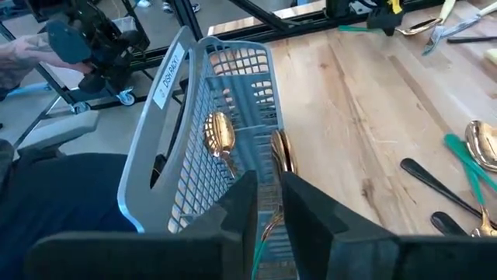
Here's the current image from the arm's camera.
To come at the teal handle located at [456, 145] from its side facing the gripper, should you approach it from its right or left, in the camera's view?
Left.

Suppose the picture is rotated 180 degrees. Which side of the gripper would the teal handle then be on, left or right?
Left.

